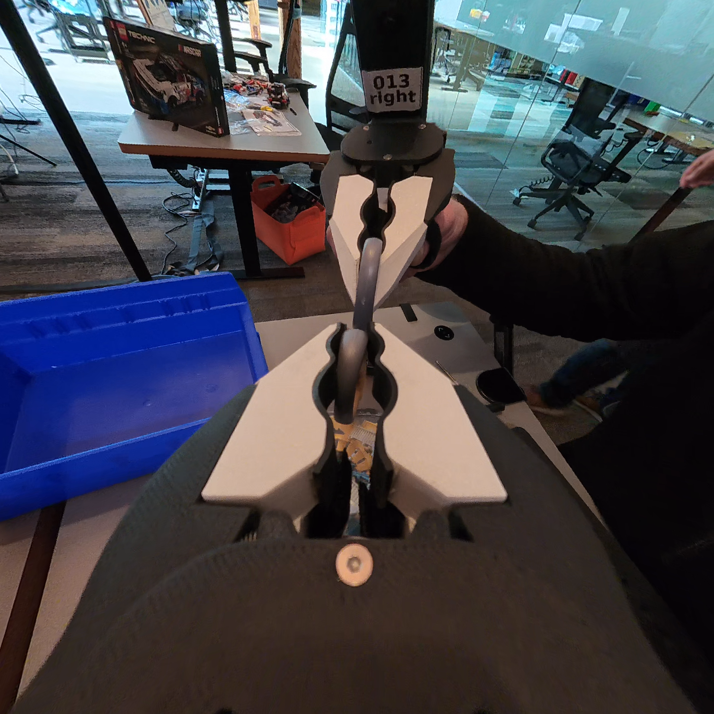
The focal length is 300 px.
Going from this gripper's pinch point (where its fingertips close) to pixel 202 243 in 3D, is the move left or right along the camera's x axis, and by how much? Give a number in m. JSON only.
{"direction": "left", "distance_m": 0.952}

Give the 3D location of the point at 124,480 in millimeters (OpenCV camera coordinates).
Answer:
(-249, 132, 321)

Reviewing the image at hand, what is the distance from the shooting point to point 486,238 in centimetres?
31.4

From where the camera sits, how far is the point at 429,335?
521 millimetres

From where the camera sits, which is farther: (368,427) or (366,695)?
(368,427)

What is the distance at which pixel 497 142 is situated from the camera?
380.2 cm

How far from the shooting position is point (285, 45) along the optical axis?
2091 millimetres

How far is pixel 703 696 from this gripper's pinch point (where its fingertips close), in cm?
44.0

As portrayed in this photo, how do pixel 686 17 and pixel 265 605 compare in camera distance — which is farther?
pixel 686 17

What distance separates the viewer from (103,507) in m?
0.309

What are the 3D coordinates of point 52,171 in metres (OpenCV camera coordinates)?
(-2.153, -1.314, 2.119)

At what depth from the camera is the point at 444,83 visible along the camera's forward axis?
353.6cm

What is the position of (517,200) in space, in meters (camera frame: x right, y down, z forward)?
(1.498, -1.453, 2.790)

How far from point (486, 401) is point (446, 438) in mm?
413

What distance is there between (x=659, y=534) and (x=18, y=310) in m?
0.735

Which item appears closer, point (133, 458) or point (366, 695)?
point (366, 695)

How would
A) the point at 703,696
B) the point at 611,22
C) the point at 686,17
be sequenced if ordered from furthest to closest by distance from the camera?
the point at 611,22
the point at 686,17
the point at 703,696

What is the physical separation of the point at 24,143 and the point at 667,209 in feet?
14.529

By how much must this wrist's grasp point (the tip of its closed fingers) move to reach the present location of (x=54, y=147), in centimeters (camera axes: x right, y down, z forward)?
(-235.3, -161.7, 217.8)

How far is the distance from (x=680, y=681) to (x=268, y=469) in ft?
1.453

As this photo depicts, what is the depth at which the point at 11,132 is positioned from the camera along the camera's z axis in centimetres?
234.7

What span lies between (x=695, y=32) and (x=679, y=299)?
6.306ft

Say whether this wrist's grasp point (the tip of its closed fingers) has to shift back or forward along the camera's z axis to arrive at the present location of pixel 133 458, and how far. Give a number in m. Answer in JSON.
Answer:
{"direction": "forward", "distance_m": 0.131}

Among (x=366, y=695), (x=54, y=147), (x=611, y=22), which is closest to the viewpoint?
(x=366, y=695)

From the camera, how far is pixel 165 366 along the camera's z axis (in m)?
0.416

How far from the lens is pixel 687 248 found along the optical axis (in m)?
0.316

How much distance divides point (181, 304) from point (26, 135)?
3527 mm
